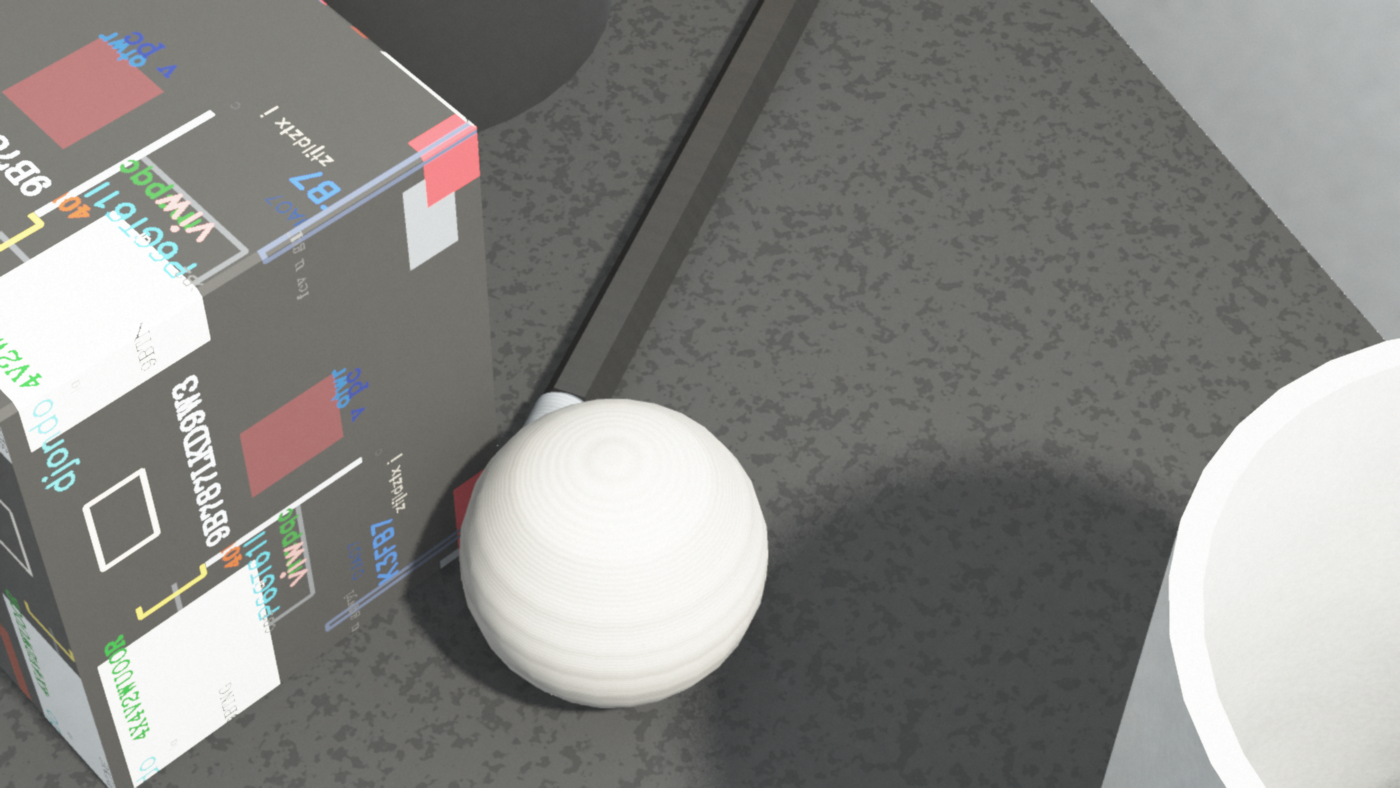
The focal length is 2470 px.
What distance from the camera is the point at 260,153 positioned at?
28.0 centimetres

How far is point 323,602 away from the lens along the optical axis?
0.324 meters

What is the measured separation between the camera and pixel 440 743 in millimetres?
324

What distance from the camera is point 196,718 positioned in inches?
12.55

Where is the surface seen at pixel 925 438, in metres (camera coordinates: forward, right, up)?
(0.358, 0.033, -0.006)

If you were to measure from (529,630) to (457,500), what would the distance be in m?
0.034

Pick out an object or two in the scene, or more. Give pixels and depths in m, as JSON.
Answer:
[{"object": "ball", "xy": [613, 553], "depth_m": 0.300}]

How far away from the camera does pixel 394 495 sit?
12.62 inches

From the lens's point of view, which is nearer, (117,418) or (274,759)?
(117,418)

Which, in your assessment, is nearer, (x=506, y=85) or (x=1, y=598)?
(x=1, y=598)

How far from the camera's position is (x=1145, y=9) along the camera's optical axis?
1.320ft

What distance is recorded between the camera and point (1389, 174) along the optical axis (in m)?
0.356

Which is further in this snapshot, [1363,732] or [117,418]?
[1363,732]

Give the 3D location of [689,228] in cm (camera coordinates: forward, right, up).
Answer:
(37.4, -0.2, 2.5)

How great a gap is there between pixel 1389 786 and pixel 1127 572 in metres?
0.053

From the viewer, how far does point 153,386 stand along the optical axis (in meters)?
0.271

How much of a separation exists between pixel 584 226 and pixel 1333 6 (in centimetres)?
11.6

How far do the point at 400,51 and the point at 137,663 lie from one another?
4.55 inches
